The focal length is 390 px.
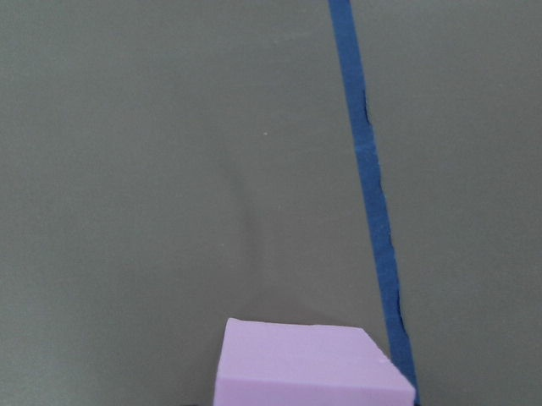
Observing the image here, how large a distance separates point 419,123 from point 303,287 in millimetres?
95

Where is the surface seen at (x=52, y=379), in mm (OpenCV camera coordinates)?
(-103, 82, 183)

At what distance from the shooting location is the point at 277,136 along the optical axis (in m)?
0.183

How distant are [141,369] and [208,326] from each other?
3.7 cm

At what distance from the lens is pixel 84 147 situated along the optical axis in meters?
0.180

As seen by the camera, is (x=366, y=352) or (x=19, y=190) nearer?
(x=366, y=352)

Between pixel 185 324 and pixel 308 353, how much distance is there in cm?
6.4

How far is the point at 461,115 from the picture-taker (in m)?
0.185

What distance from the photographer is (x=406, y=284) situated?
186mm

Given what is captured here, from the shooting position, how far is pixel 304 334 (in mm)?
172

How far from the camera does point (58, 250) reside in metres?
0.181

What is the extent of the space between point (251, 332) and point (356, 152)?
9.5 centimetres

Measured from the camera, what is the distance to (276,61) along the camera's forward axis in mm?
182

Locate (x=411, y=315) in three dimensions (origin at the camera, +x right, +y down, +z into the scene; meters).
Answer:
(0.067, 0.053, 0.187)

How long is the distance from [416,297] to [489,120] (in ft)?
0.297

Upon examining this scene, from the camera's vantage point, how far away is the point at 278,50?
18.2cm

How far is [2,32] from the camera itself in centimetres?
17.8

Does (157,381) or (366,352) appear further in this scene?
(157,381)

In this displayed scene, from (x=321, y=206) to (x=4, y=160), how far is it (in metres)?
0.147

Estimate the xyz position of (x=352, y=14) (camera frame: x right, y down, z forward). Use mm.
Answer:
(38, -89, 183)
